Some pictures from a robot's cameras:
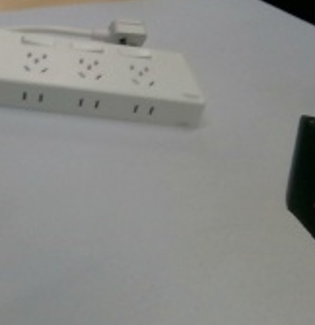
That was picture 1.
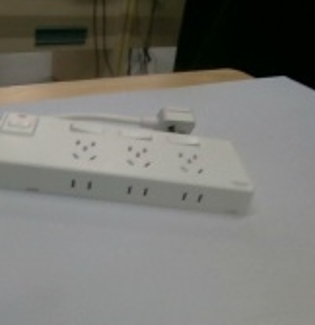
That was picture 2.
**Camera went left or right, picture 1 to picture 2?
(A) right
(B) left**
(B) left

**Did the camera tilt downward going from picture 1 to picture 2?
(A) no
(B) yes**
(A) no

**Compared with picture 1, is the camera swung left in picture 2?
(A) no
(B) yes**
(B) yes

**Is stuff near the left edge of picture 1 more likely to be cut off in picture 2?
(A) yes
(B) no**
(B) no

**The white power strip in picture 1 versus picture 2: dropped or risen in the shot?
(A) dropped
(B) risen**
(B) risen

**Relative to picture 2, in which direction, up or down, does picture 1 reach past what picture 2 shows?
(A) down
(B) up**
(A) down

